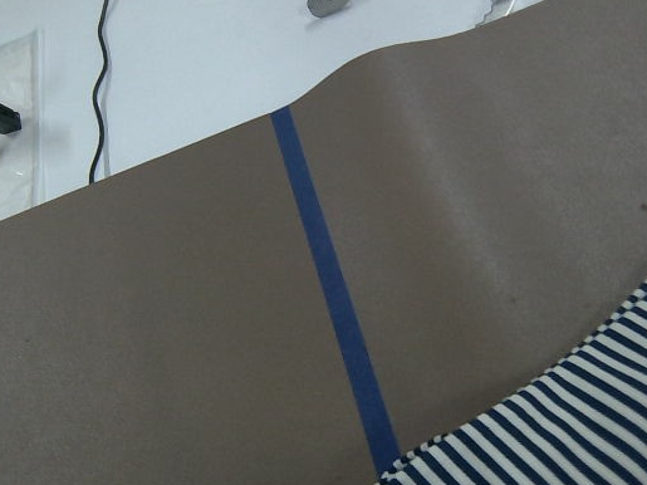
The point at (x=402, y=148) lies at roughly 26.1 centimeters from the camera.
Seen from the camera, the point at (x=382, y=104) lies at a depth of 27.3 centimeters.
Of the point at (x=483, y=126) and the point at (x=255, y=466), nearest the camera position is the point at (x=255, y=466).
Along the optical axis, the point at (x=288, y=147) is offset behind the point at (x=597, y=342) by 8.2 centimeters.
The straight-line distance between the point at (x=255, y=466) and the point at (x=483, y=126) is 16.9 centimeters.
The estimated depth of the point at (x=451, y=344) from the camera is 21.6 centimeters.
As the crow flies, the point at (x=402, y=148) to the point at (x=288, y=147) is 5.5 centimeters.
